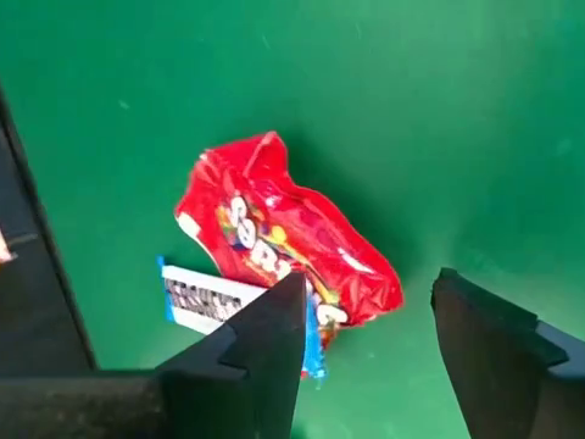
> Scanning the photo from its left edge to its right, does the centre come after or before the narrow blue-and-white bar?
After
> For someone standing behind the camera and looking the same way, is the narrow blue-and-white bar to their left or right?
Left
